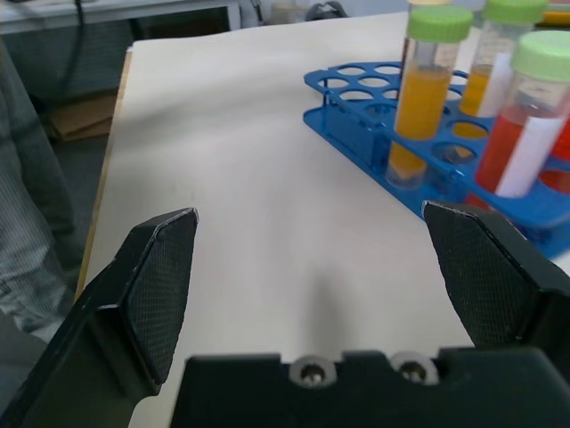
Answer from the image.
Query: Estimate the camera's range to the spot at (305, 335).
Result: 17.2 centimeters
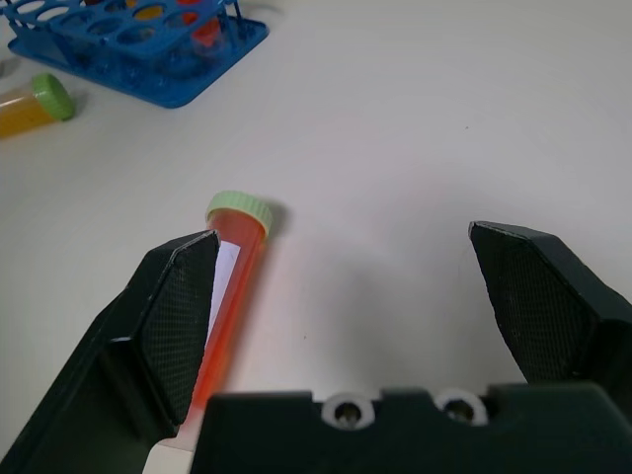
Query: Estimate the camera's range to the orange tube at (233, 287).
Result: 17.7 centimeters
